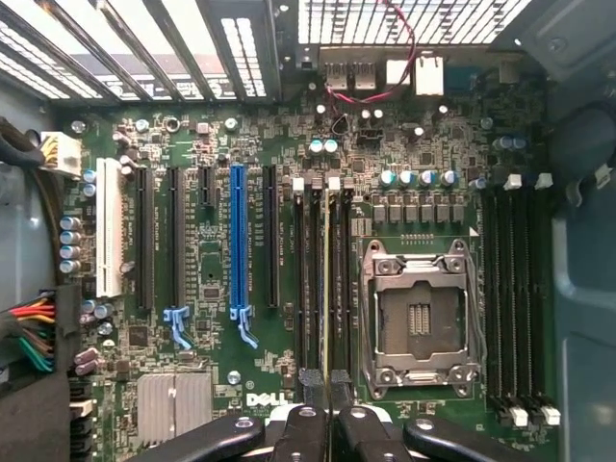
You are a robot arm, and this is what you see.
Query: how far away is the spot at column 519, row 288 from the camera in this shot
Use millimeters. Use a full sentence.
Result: The camera is separated from the spot at column 519, row 288 by 246mm.
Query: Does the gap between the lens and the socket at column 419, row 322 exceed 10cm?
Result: yes
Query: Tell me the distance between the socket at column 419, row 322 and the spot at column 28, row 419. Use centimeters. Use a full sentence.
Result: Measured point to point, the socket at column 419, row 322 and the spot at column 28, row 419 are 22.3cm apart.
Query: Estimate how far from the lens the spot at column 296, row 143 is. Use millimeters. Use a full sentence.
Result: The camera sees the spot at column 296, row 143 at a depth of 251mm.
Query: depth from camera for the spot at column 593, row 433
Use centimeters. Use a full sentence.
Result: From the lens, the spot at column 593, row 433 is about 22.1cm away.
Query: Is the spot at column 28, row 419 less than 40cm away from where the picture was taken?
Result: yes
